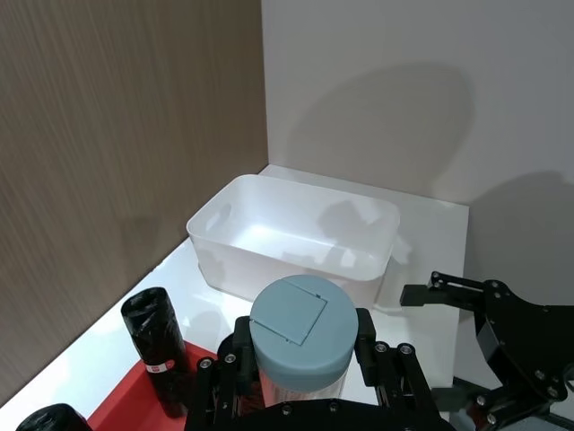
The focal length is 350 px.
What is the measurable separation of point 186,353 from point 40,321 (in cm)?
21.5

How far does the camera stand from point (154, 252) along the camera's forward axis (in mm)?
624

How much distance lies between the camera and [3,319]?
16.18 inches

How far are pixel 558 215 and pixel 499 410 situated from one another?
2.154 ft

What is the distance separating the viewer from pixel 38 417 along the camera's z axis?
0.862 feet

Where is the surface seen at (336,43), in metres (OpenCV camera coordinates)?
(0.099, -0.342, 0.720)

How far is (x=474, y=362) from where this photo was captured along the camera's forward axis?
39.62 inches

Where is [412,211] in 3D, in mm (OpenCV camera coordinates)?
(268, 2, 767)

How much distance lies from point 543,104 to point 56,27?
0.75 meters

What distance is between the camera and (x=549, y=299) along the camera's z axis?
2.624 ft

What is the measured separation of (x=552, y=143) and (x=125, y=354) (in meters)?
0.80

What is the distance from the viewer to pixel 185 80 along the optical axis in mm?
593

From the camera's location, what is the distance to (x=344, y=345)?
160mm

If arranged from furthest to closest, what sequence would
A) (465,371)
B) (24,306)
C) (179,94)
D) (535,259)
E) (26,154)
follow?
(465,371) > (535,259) > (179,94) > (24,306) > (26,154)

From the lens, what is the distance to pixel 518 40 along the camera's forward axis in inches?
23.21

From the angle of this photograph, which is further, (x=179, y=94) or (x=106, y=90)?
(x=179, y=94)

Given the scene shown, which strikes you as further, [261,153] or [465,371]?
[465,371]

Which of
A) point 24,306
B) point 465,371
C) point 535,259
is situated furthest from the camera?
point 465,371

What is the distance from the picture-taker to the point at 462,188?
75.6 centimetres

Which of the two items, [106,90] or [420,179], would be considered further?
[420,179]

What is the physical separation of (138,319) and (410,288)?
0.25 metres

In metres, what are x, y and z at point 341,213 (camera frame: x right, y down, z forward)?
(0.093, 0.005, 0.627)

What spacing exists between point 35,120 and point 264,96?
540 millimetres
